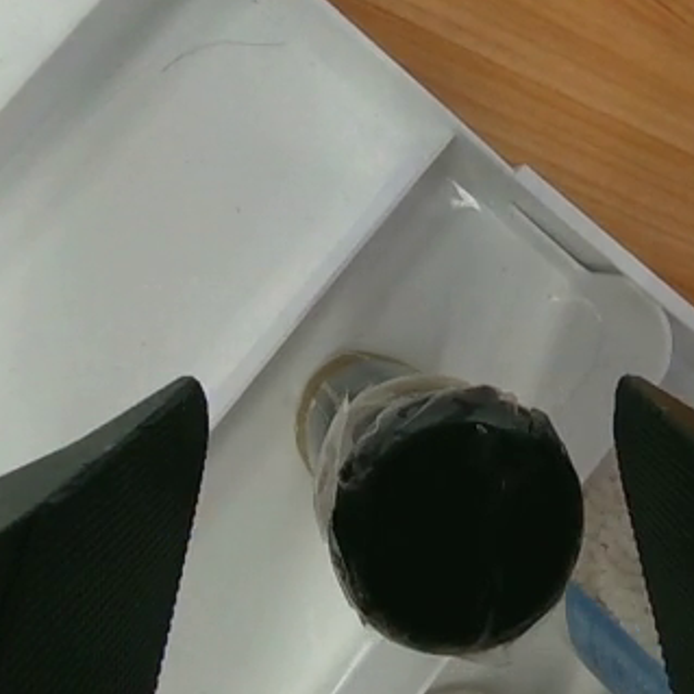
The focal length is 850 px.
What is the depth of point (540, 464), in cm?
13.1
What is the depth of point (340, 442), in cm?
14.4
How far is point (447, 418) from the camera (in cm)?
12.9
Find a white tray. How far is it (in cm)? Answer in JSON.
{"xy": [188, 177], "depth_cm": 22.0}
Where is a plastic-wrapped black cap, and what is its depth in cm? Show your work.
Pixel: (457, 501)
Opposite edges: (399, 407), (514, 639)
Size in the image = √((514 - 399)² + (639 - 407)²) = 259 px
Physical size ≈ 4.0 cm
Depth = focal length · physical size / size in the image = 850 · 4.0 / 259 = 13.1 cm
